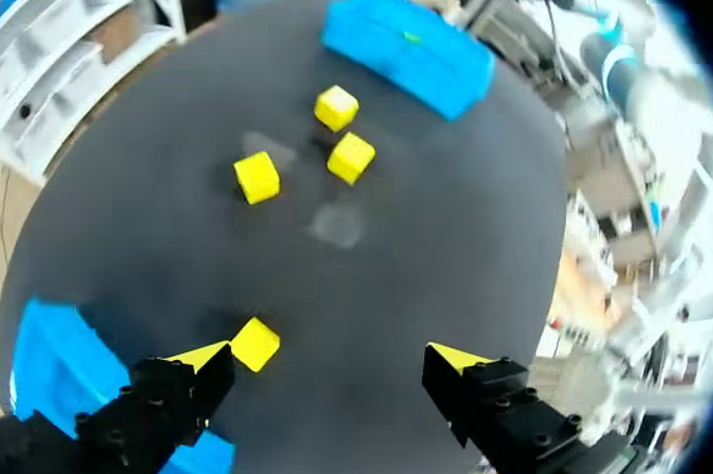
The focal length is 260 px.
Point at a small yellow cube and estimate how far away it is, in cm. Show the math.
Position in the image: (353, 153)
Edge pixels: (337, 175), (362, 141)
Span in the image = √((362 − 337)² + (175 − 141)²) = 42 px
True span ≈ 4.0 cm
Depth = focal length × true span / span in the image = 260 × 4.0 / 42 = 24.8 cm
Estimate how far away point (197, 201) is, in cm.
22.4
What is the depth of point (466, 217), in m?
0.279
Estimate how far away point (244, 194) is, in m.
0.234
